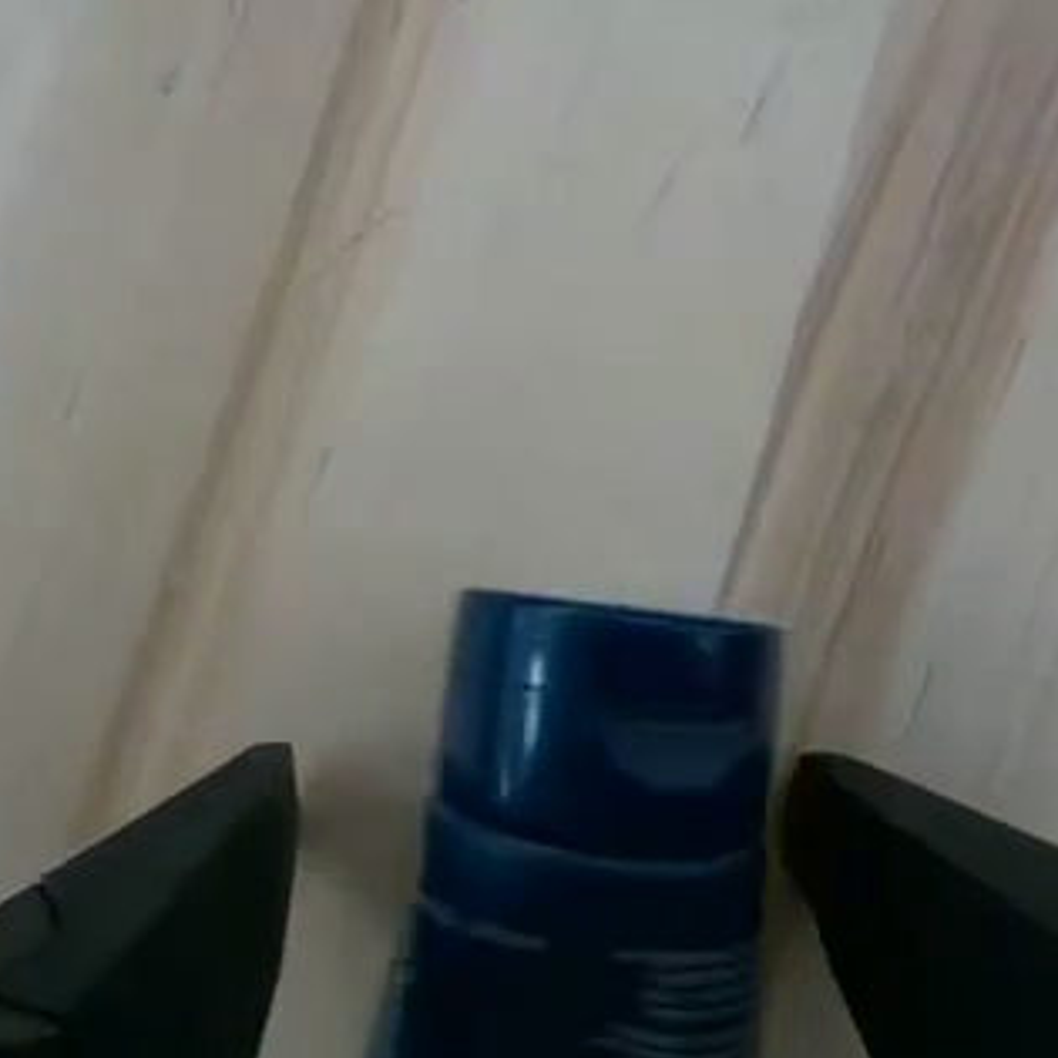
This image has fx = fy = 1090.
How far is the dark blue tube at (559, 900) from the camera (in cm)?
9.5
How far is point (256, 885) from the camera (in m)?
0.09
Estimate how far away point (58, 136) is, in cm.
10.9
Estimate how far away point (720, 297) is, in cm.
10.3
